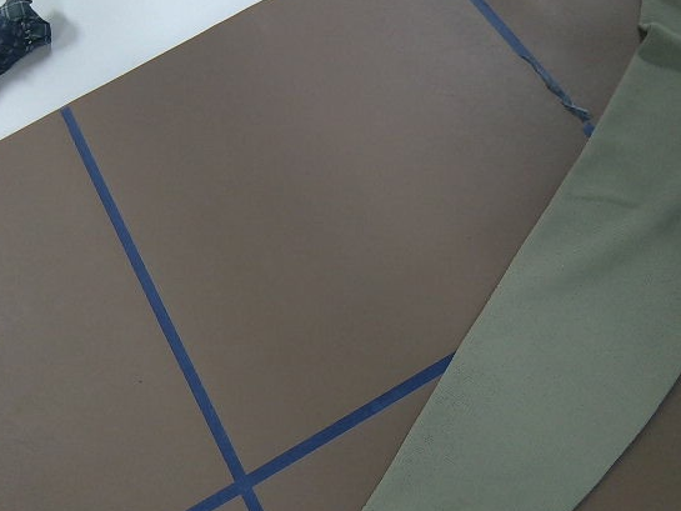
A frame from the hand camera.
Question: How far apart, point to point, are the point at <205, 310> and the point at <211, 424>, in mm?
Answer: 94

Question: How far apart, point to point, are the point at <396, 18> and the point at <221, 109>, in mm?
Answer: 192

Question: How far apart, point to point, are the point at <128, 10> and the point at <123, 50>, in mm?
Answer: 61

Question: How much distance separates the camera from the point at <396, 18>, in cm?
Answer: 57.2

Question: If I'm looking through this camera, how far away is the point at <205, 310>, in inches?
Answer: 19.3

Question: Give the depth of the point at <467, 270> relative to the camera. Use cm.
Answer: 48.4

